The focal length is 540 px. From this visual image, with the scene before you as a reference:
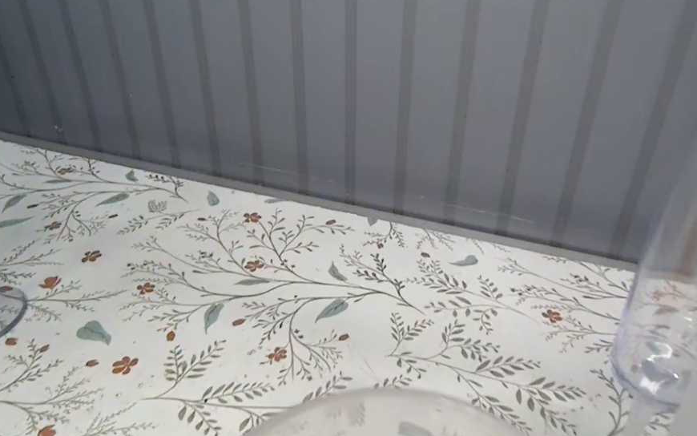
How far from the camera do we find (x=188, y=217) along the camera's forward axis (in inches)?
21.79

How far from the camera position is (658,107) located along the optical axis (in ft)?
1.459

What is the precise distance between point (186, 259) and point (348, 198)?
192 millimetres

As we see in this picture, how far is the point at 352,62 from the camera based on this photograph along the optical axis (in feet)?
1.739

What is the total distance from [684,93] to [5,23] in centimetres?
73.4

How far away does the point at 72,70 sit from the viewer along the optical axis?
0.667m

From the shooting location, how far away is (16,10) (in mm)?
653

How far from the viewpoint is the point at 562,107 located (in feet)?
1.558

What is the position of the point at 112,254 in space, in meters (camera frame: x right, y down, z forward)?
(-0.211, 0.031, 0.506)

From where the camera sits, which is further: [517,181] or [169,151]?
[169,151]

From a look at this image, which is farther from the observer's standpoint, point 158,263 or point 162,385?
point 158,263

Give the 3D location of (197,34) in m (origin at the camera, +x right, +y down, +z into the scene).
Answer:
(-0.156, -0.180, 0.580)

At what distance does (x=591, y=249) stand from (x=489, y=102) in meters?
0.178

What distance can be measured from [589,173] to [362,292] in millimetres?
240

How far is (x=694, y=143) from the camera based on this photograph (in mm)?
187

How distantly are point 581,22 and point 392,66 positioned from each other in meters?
0.172

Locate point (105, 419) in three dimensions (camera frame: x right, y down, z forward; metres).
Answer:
(-0.156, 0.123, 0.362)

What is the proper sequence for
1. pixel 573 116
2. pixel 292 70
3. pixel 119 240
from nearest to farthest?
pixel 573 116
pixel 119 240
pixel 292 70

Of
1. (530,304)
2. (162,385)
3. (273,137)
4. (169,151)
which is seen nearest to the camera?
(162,385)

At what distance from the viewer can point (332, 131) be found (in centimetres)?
57.6

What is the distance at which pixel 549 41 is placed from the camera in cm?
45.3

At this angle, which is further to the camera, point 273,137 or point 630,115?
point 273,137

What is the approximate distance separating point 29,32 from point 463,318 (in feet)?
1.931
